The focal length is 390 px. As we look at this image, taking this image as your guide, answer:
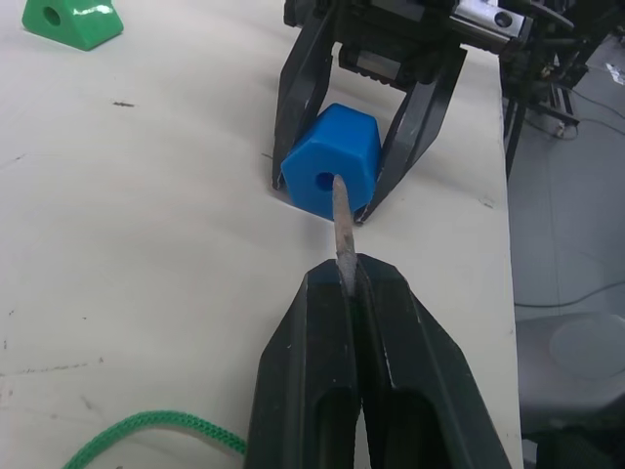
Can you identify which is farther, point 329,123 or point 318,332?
point 329,123

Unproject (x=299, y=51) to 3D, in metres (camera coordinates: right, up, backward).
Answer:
(-0.005, 0.066, -0.139)

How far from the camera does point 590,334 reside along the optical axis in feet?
0.983

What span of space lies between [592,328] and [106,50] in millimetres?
386

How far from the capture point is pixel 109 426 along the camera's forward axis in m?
0.088

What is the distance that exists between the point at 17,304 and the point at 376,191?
11.7 cm

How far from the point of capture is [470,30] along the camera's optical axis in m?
0.129

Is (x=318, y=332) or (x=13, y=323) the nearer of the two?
(x=318, y=332)

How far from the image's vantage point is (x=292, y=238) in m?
0.135

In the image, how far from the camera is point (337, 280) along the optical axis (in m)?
0.077

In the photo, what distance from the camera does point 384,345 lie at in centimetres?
6.0

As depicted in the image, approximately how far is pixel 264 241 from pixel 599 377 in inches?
11.51

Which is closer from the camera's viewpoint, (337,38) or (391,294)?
(391,294)

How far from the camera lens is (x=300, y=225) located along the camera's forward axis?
13.9 centimetres

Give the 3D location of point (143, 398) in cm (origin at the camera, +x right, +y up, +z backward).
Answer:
(-4.2, -4.1, -9.4)

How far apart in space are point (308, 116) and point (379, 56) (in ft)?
0.130

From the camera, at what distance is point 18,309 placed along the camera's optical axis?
0.339ft

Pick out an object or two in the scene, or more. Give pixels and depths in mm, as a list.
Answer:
- small dark blue plastic cube (332, 173): 138 mm
